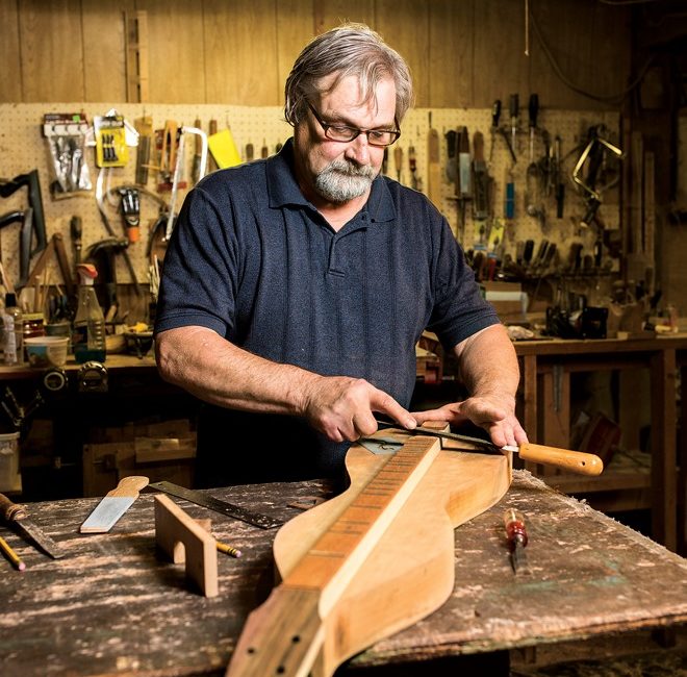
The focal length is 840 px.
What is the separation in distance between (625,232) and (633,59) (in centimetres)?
93

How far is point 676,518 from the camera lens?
3693mm

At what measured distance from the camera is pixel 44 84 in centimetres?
389

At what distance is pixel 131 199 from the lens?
3914 mm

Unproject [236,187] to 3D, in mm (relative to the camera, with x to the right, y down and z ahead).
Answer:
(-254, -358, 1989)

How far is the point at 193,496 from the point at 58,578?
38 cm

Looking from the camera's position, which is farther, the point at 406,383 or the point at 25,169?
the point at 25,169

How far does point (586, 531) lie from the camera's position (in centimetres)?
138

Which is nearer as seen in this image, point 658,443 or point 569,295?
point 658,443

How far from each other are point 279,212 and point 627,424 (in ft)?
10.3

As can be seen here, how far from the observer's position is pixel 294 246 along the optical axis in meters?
1.96

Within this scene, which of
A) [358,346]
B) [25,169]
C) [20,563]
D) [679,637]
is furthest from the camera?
[25,169]

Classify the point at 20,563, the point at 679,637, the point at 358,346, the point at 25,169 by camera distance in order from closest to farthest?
1. the point at 20,563
2. the point at 358,346
3. the point at 679,637
4. the point at 25,169

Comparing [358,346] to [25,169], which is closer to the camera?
[358,346]

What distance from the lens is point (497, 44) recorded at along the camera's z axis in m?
4.34

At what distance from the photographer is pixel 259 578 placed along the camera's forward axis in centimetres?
121

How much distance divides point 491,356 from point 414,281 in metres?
0.27

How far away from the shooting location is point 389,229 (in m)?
2.10

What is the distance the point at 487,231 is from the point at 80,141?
203 cm

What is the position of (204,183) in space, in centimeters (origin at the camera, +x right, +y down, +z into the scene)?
(-33, -37, 201)

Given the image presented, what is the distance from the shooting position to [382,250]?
6.79 ft

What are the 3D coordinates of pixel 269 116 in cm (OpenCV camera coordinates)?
(-36, -107, 403)

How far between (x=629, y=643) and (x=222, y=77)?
3.06m
